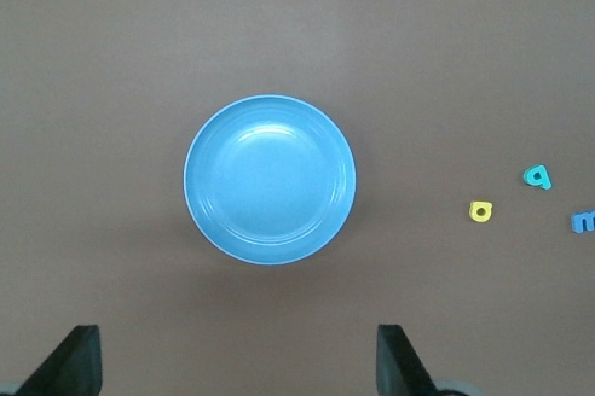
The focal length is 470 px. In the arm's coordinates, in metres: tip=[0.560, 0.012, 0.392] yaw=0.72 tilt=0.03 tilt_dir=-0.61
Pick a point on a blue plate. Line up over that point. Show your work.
Blue plate: at (270, 164)
Going straight down, the gripper lands at: (259, 172)
Gap right in the image ≈ 0.013 m
Gap up in the image ≈ 0.009 m
Image right, in the arm's axes = (cos(yaw), sin(yaw)) = (cos(0.72), sin(0.72)) = (0.752, 0.659)
Image up, in the arm's axes = (-sin(yaw), cos(yaw)) = (-0.659, 0.752)
Move = gap right × image right + gap up × image up = 0.013 × (0.752, 0.659) + 0.009 × (-0.659, 0.752) = (0.004, 0.015) m
New position = tip + move = (0.560, 0.012) + (0.004, 0.015) = (0.564, 0.027) m
Distance to move = √(0.004² + 0.015²) = 0.016 m
Already lined up (within 0.02 m)? 0.016 < 0.02, so yes
